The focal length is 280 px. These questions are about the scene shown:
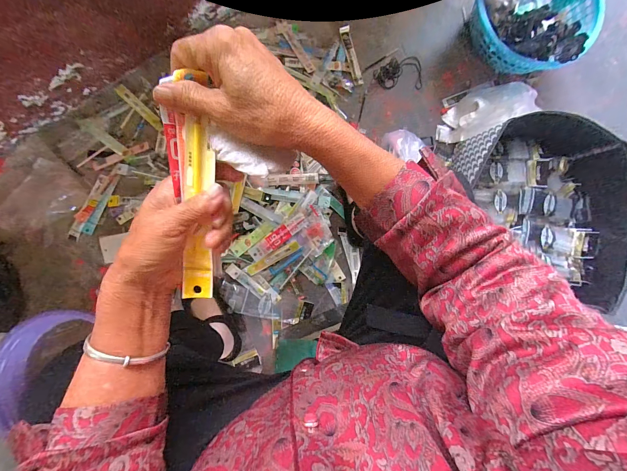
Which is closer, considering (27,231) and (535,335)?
(535,335)

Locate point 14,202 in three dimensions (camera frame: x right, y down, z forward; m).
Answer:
(-0.764, -0.083, 0.704)

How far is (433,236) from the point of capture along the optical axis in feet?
0.708

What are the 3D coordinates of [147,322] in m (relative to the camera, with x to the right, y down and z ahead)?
(-0.141, 0.075, 0.235)

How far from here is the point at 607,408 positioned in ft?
0.404

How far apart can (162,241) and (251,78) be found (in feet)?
0.442

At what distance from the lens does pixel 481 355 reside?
18.0 centimetres

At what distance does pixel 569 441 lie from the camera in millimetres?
126

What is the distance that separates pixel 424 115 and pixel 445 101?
7.7cm

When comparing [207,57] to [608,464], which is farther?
[207,57]

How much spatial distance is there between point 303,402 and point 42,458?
189 mm

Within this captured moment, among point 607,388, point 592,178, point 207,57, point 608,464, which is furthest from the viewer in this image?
point 592,178

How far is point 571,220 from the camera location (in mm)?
699

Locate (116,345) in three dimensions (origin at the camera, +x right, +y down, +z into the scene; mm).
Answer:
(-157, 87, 220)

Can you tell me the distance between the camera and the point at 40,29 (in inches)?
21.33

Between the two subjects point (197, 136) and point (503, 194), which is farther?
point (503, 194)

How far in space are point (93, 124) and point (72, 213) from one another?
23.1 cm

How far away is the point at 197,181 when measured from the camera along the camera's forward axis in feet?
0.760

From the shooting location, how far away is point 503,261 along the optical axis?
0.678 ft

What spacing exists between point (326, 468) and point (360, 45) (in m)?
0.920

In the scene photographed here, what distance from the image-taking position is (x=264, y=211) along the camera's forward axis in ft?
2.184

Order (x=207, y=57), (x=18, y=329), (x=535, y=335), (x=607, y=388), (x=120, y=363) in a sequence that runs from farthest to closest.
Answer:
(x=18, y=329)
(x=120, y=363)
(x=207, y=57)
(x=535, y=335)
(x=607, y=388)

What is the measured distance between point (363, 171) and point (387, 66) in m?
0.704
